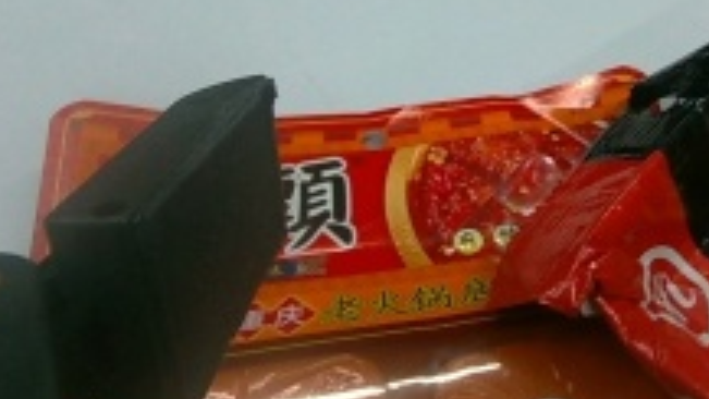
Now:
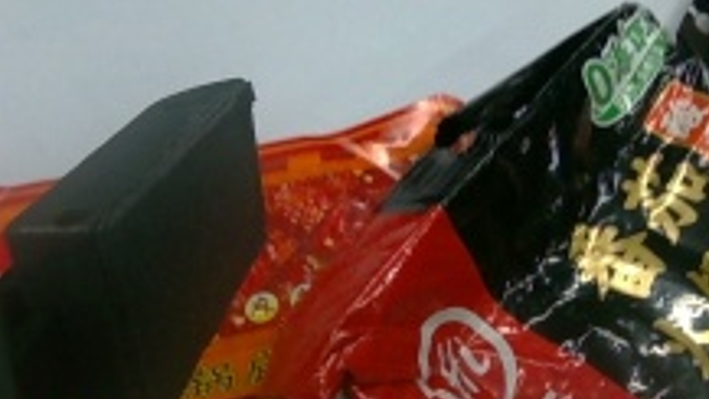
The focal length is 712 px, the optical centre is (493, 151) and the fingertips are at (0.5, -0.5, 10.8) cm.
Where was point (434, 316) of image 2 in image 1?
[649, 251]
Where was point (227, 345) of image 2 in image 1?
[440, 270]
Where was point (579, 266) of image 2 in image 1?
out of view
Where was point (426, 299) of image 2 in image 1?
[644, 235]
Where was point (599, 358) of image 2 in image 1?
out of view
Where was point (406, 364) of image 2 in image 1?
[634, 287]
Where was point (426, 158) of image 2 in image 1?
[625, 117]
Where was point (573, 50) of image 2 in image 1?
out of view
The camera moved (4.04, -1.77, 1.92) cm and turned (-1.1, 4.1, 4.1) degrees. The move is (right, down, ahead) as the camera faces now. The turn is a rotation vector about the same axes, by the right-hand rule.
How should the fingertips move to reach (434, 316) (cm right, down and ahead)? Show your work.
Match in image 1: (649, 251)
Lens distortion: small
Corrected for the turn = (649, 251) rotated by (1.1, -4.1, -4.1) degrees = (602, 226)
Disparity in x = 602 - 434 = 168 px
Pixels from centre = 602 - 493 = 109 px
Depth = (focal length · move right - pixels from centre · move ahead) / disparity = (712 · 4.04 - 109 · 1.92) / 168 = (2876.48 - 209.28) / 168 = 2667.2 / 168 = 15.9 cm
Right of the camera = (x - centre x) · depth / focal length = (434 - 493) · 15.9 / 712 = -1.3 cm
Down from the camera = (y - centre y) · depth / focal length = (316 - 151) · 15.9 / 712 = 3.7 cm
Offset = (right, down, depth) - fingertips = (-1.3, 3.7, 15.9) - (0.5, -0.5, 10.8) = (-1.8, 4.2, 5.1) cm
Is that point where the fingertips would close? no
